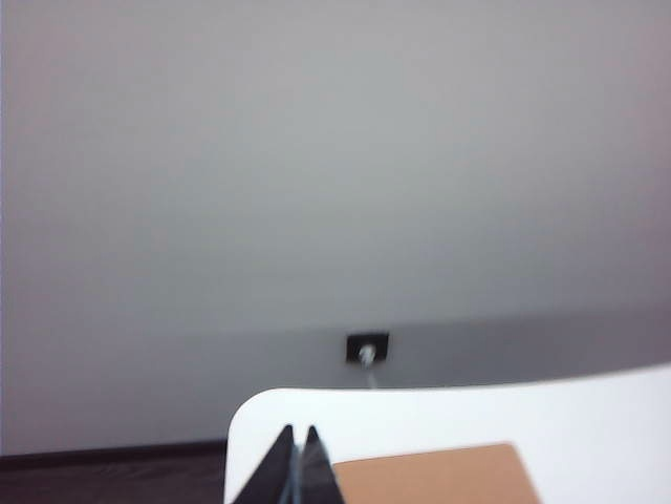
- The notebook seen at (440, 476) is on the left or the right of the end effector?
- Right
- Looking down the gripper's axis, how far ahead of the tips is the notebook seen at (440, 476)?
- About 22.7 centimetres
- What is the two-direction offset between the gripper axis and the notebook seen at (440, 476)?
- Right 9.7 centimetres, down 31.9 centimetres
